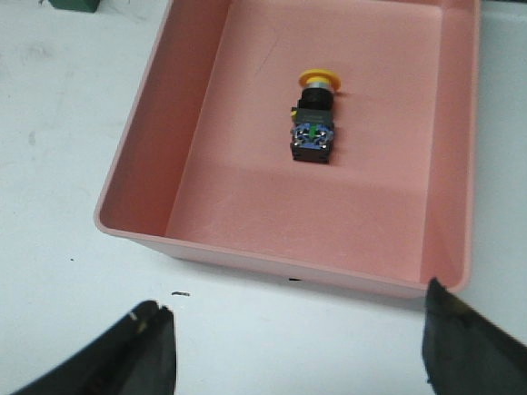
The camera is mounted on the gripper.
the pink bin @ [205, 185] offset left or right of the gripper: left by 7.8cm
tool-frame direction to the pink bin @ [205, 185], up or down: down
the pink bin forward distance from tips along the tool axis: 28.1cm
